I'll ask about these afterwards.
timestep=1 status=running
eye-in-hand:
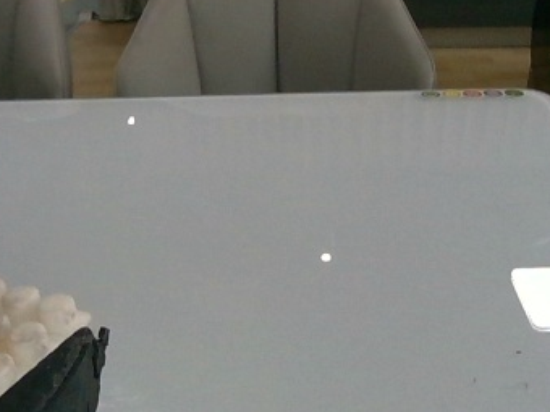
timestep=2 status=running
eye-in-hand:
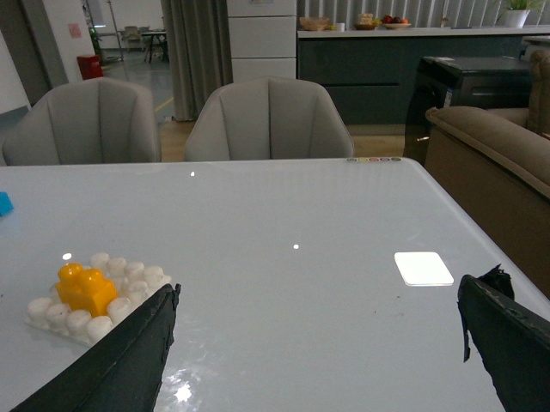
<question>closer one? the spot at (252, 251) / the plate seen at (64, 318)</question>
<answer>The plate seen at (64, 318)</answer>
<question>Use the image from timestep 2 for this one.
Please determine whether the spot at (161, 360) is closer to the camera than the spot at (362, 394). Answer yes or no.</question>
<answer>Yes</answer>
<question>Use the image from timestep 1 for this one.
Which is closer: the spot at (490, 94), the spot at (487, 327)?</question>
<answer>The spot at (487, 327)</answer>
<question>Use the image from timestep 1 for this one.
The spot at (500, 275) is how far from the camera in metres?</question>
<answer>Approximately 0.534 m</answer>
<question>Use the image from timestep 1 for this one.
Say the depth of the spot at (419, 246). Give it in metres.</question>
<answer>Approximately 0.571 m</answer>
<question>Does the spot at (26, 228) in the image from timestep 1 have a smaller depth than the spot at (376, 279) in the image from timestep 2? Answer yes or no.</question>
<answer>No</answer>
